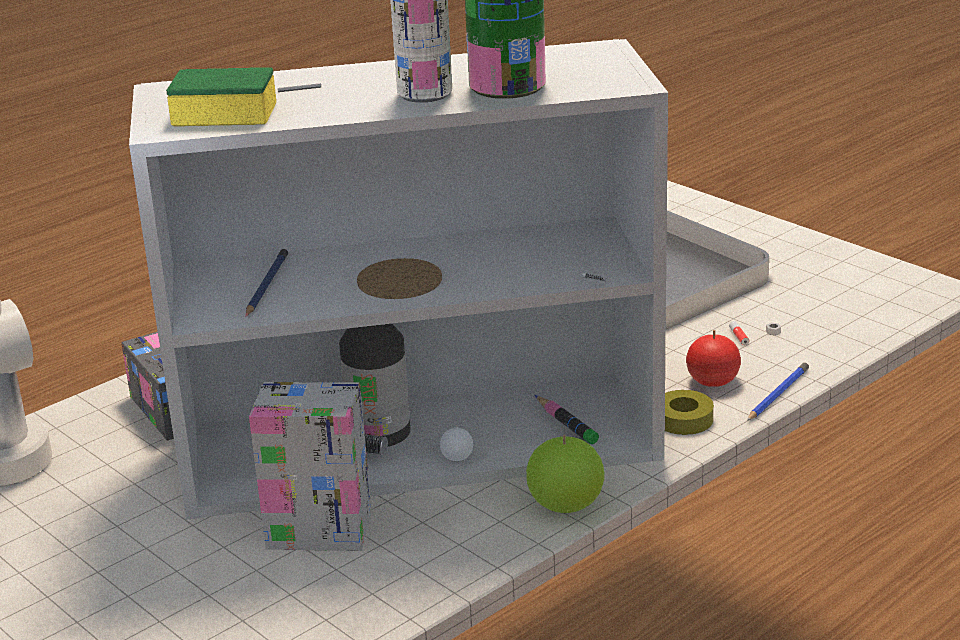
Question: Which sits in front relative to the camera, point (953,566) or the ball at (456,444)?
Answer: The ball at (456,444)

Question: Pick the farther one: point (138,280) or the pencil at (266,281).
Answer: Point (138,280)

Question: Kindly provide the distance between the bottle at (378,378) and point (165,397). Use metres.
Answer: 0.25 meters

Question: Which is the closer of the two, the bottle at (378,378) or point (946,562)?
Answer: The bottle at (378,378)

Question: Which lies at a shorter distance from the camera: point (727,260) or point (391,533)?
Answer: Point (391,533)

